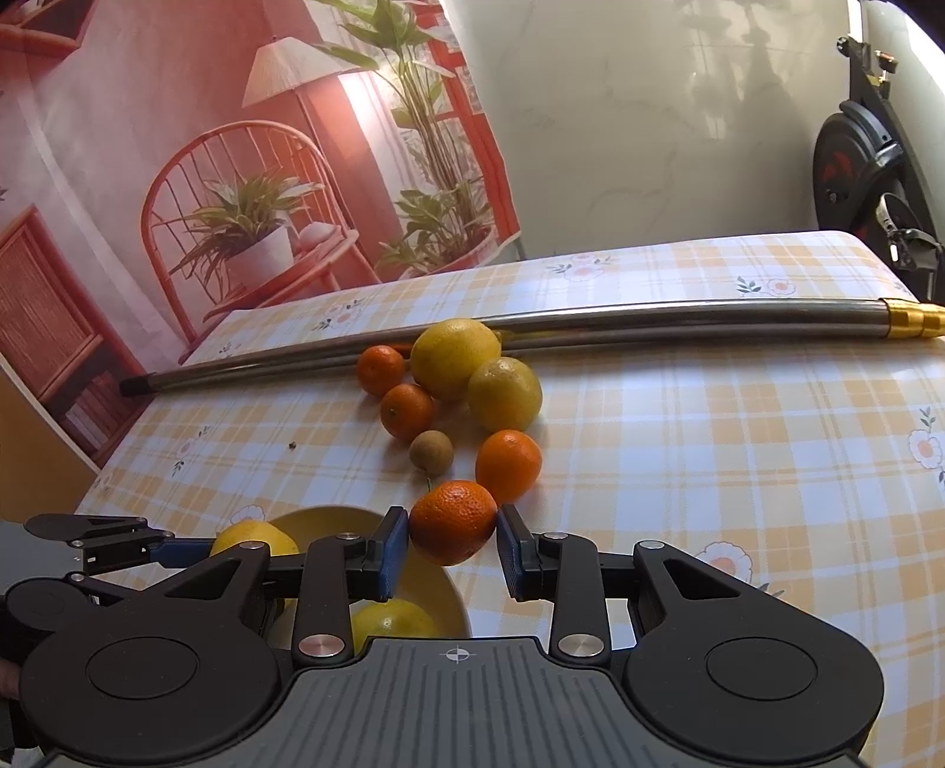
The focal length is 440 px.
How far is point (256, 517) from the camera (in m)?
0.303
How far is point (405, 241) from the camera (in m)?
0.989
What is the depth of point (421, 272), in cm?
105.2
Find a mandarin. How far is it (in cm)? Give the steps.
Pixel: (453, 520)
Edges: (421, 552), (485, 488)
Span in pixels = sqrt((485 - 421)^2 + (552 - 488)^2) = 91 px
Real span: about 2.9 cm
Depth = focal length * real span / span in pixels = 440 * 2.9 / 91 = 14.0 cm
